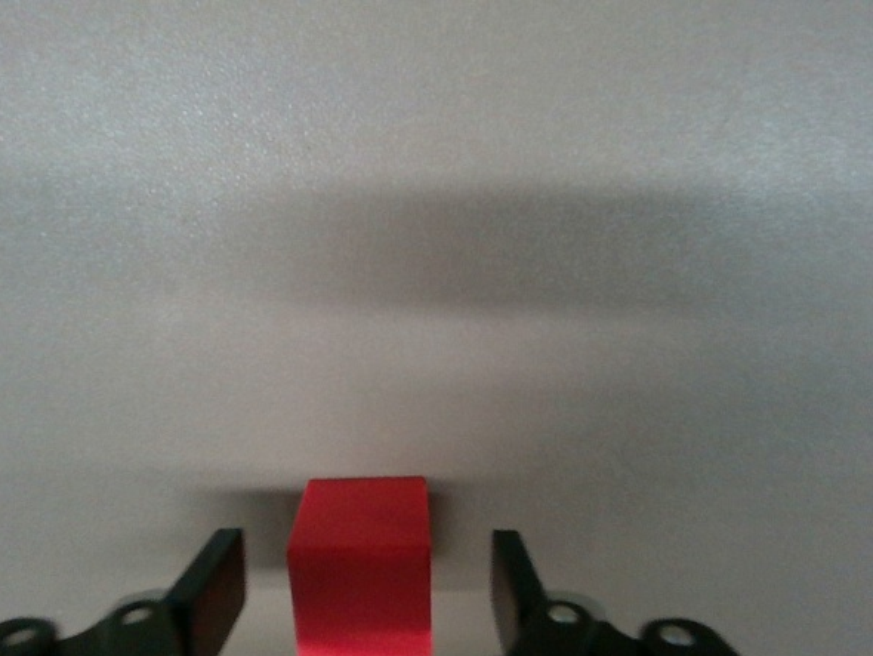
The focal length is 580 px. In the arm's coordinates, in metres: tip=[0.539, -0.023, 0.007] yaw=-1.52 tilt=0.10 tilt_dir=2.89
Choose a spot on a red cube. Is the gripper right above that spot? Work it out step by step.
Red cube: at (364, 585)
Spot straight below the gripper: (368, 578)
Gap right in the picture: about 0.003 m
Gap up in the picture: about 0.014 m
Picture right, in the arm's axes = (cos(yaw), sin(yaw)) = (cos(-1.52), sin(-1.52)) = (0.051, -0.999)
Picture up, in the arm's axes = (-sin(yaw), cos(yaw)) = (0.999, 0.051)
Move = gap right * picture right + gap up * picture up = 0.003 * (0.051, -0.999) + 0.014 * (0.999, 0.051) = (0.014, -0.002) m
New position = tip + move = (0.539, -0.023) + (0.014, -0.002) = (0.553, -0.025) m
Length of the move = sqrt(0.014^2 + (-0.002)^2) = 0.014 m
Lined up (within 0.02 m)? 0.014 < 0.02, so yes
